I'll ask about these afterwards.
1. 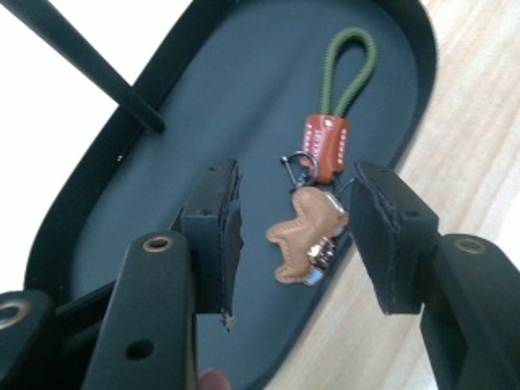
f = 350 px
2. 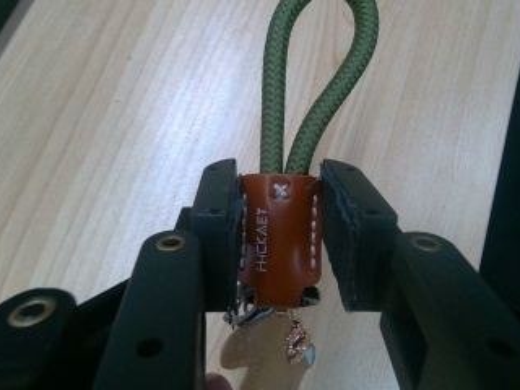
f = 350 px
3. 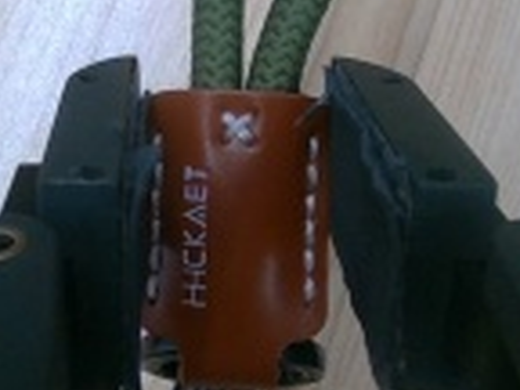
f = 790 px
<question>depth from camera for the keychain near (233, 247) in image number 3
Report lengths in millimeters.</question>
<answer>roughly 92 mm</answer>
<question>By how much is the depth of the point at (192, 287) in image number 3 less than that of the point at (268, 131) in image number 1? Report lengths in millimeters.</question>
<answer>134 mm</answer>
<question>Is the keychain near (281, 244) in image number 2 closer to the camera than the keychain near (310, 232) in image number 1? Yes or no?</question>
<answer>yes</answer>
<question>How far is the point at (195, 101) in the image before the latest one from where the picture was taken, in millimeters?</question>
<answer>roughly 190 mm</answer>
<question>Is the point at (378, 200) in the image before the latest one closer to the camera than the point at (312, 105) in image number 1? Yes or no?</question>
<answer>yes</answer>
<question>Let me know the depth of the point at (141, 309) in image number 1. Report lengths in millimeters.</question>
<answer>roughly 59 mm</answer>
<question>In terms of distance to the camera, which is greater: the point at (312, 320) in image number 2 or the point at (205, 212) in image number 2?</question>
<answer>the point at (312, 320) in image number 2</answer>
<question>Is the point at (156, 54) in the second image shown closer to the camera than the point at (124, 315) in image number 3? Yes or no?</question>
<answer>no</answer>
